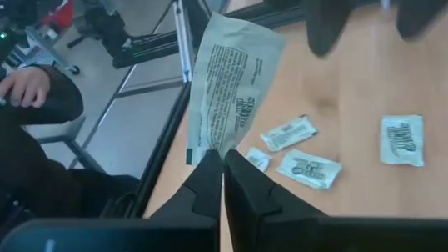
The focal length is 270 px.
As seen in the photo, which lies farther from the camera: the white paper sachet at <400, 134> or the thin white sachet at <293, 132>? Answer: the thin white sachet
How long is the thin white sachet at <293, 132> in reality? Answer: 5.9 centimetres
